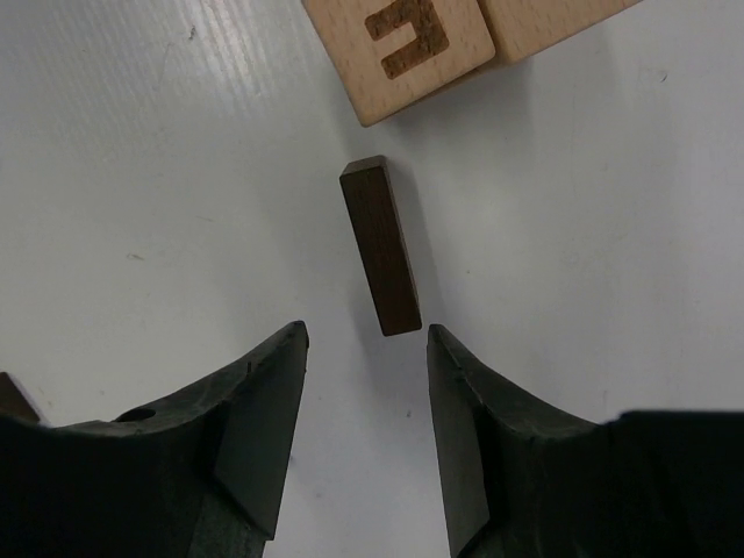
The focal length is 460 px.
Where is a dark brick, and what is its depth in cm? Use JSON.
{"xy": [383, 247], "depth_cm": 15.3}
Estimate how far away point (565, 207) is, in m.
0.18
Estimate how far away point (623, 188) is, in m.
0.17
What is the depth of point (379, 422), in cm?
21.5
